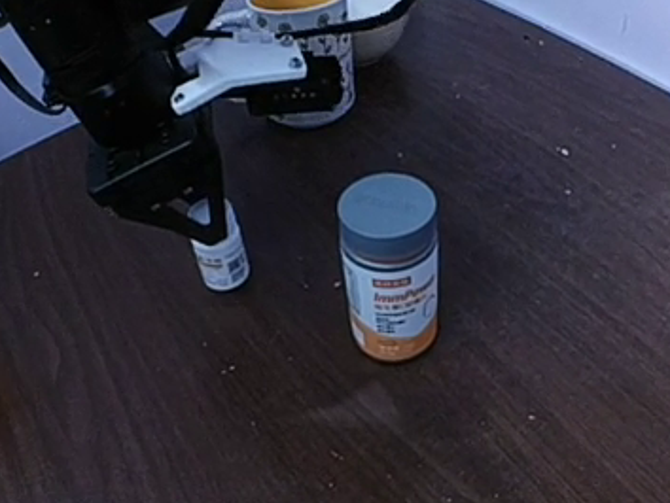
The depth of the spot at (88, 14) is 0.267 meters.
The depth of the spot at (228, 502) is 0.333 meters.
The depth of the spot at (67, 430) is 0.376 meters.
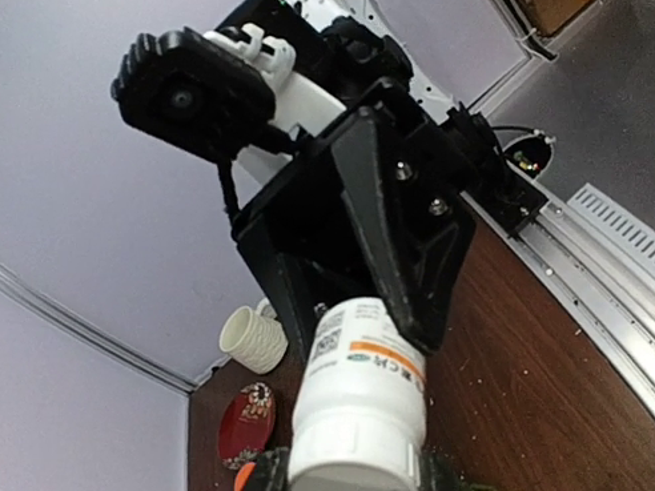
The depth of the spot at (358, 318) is 0.117 meters.
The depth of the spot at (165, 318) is 0.899 meters.
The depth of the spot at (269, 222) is 0.173 meters.
